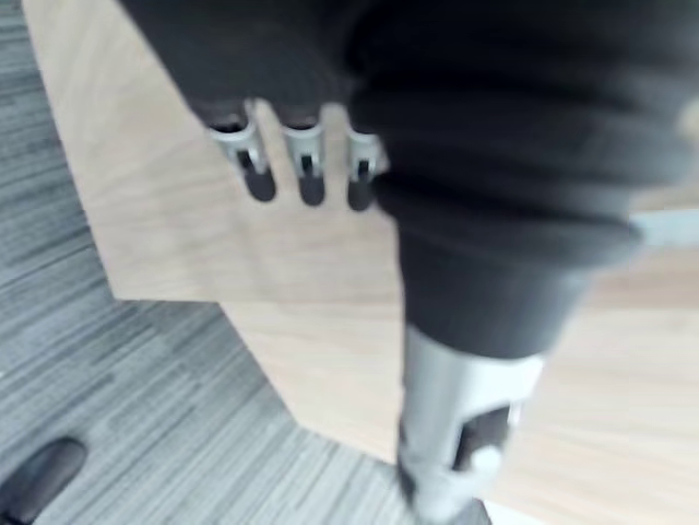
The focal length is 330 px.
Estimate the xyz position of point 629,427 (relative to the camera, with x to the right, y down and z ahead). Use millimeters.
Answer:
(224, 128, 269)

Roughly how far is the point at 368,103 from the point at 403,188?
0.058 feet

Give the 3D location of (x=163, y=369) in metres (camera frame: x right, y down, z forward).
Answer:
(-0.345, 0.175, 0.589)

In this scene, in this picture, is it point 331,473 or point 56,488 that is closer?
point 56,488

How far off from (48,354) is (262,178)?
539mm

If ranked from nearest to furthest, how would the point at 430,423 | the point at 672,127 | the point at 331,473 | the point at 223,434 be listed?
the point at 672,127 → the point at 430,423 → the point at 223,434 → the point at 331,473

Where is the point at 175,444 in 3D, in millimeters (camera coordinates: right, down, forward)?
(-329, 314, 597)

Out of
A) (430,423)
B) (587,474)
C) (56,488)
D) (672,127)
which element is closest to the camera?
(672,127)

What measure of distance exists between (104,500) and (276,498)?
354mm

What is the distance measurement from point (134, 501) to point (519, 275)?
29.18 inches

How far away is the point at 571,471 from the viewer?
0.346 m

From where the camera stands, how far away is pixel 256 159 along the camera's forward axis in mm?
141

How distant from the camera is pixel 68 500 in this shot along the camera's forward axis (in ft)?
1.580

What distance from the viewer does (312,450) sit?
0.828 m

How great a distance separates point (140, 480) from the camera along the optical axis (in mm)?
553

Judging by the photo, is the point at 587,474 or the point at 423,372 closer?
the point at 423,372

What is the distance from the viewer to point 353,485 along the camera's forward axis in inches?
36.63

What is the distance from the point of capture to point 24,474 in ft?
1.447

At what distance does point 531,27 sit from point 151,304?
66.4cm

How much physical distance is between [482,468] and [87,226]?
0.645 m

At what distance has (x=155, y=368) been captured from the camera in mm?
580

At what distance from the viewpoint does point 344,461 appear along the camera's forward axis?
0.909m

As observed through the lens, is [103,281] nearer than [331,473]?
Yes
